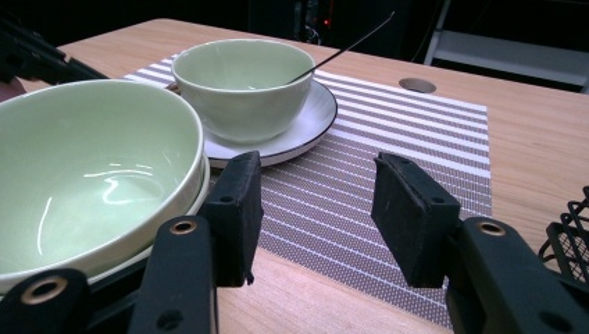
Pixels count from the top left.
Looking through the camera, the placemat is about 324 millimeters away.
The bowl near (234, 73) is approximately 101 millimeters in width.
